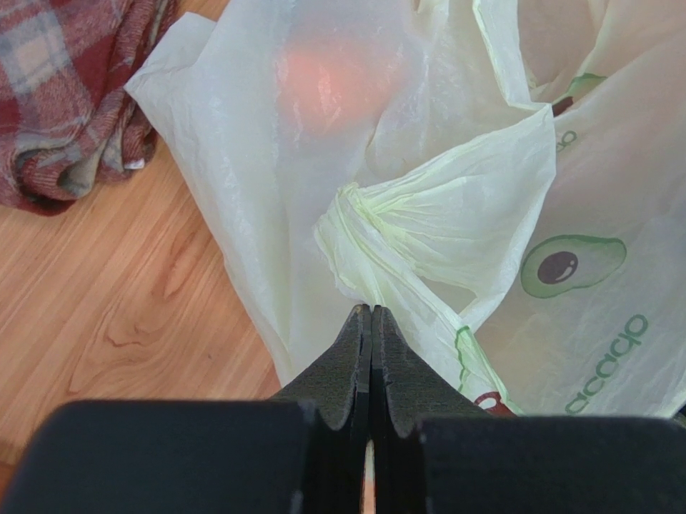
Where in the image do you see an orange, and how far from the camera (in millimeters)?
(334,76), 284 millimeters

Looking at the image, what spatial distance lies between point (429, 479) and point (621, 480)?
13 mm

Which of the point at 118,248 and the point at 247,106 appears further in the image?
the point at 118,248

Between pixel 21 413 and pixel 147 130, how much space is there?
19.7 centimetres

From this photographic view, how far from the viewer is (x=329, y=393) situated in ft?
0.267

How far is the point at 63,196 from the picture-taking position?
267mm

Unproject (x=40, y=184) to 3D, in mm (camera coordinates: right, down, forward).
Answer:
(-161, -39, 257)

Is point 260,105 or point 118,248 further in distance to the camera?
point 118,248

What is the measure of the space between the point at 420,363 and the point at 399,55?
22.5 centimetres

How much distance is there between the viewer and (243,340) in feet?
1.037

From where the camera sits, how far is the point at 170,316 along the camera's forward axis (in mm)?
315

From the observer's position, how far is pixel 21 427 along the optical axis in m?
0.305

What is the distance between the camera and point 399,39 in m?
0.272

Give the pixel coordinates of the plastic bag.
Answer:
(469,203)

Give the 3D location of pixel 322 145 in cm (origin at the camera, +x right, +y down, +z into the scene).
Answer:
(-1.2, -6.7, 28.1)

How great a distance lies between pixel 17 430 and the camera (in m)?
0.304

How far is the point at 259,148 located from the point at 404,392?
0.218m

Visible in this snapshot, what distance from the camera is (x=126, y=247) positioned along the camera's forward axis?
12.46 inches

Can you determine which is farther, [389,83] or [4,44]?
[4,44]
